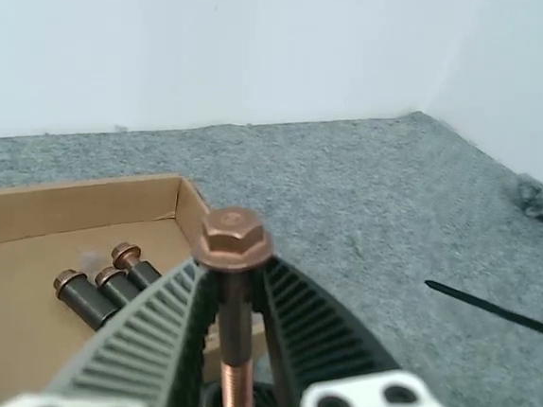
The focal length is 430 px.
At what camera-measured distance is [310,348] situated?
0.086 m

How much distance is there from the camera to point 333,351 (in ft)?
0.276

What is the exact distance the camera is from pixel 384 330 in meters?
0.309

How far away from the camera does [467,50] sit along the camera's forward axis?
0.680m

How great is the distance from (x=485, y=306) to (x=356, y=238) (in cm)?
12.1

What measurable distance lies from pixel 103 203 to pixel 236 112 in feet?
0.835

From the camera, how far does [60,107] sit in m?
0.412

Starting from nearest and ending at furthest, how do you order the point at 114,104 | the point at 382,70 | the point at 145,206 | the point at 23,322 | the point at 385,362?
the point at 385,362 < the point at 23,322 < the point at 145,206 < the point at 114,104 < the point at 382,70

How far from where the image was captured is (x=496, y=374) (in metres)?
0.300

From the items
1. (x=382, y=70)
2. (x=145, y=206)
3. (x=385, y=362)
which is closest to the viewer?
(x=385, y=362)

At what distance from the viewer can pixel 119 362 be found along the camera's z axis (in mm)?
87

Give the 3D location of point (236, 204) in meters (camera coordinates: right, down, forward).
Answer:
(-0.032, 0.001, 0.398)

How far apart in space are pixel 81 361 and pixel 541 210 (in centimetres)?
59.3

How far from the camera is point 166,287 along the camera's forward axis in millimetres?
105

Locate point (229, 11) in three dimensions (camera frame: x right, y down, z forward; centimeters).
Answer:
(-4.4, -19.9, 44.5)

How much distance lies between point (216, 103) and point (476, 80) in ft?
1.423

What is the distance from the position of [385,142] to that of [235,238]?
53.7cm

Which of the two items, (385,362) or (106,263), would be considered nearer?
(385,362)

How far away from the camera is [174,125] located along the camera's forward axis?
1.611ft

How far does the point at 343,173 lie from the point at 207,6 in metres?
0.231

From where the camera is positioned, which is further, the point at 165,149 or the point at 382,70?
the point at 382,70

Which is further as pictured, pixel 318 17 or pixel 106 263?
pixel 318 17

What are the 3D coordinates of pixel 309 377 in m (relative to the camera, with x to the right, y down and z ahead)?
(0.007, 0.033, 0.080)
